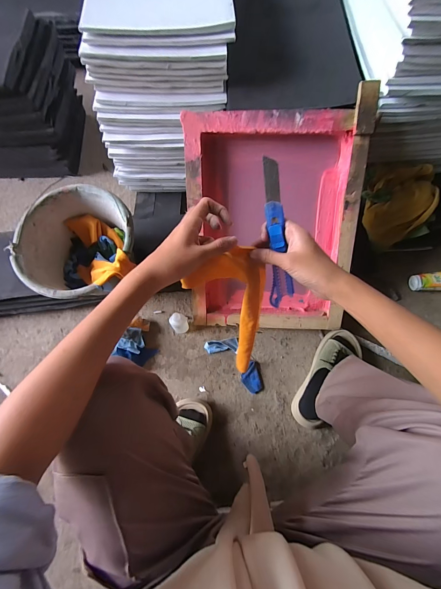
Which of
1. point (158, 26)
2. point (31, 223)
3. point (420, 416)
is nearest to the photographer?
point (420, 416)

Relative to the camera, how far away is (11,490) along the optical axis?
0.630 feet

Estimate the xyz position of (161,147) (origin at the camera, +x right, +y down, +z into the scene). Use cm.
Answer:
(-15.1, -37.6, 69.7)

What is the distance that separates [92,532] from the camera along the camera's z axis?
28.9cm

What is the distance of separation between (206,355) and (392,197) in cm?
61.9

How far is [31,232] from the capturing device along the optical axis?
598 mm

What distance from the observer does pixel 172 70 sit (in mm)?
562

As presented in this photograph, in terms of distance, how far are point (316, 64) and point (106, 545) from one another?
90.9 cm

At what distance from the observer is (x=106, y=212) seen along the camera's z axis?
645 mm

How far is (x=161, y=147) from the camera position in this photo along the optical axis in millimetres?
698

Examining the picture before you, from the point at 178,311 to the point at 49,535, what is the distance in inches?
22.10

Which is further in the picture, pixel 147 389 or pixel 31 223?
pixel 31 223

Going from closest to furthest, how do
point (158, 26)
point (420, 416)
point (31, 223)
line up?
1. point (420, 416)
2. point (158, 26)
3. point (31, 223)

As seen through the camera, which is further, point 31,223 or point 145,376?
point 31,223

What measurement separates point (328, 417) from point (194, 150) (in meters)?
0.585

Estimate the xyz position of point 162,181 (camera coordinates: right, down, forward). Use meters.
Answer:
(-0.169, -0.328, 0.795)

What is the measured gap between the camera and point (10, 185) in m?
0.888

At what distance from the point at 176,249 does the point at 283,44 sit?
2.202 feet

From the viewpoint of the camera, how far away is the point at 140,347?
68.9 centimetres

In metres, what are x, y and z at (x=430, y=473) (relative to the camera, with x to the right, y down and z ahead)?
(0.200, 0.170, 0.258)

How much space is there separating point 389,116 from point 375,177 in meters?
0.142

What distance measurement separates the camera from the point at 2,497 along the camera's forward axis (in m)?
0.186

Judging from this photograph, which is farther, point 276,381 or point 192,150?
point 276,381
